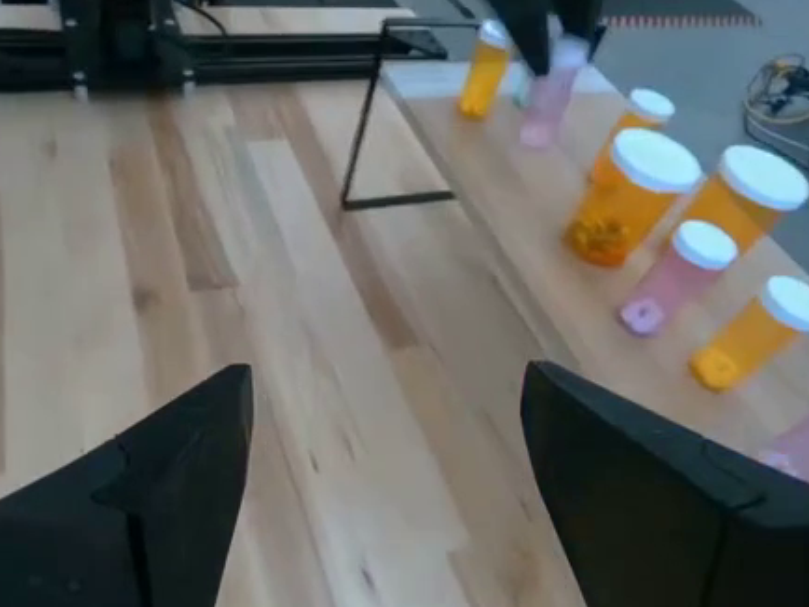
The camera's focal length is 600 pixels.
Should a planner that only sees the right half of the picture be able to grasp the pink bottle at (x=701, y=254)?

yes

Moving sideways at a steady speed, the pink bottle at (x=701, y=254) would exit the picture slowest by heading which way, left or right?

left

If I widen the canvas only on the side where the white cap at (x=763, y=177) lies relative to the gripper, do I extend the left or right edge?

right

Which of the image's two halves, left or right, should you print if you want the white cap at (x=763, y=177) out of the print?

left

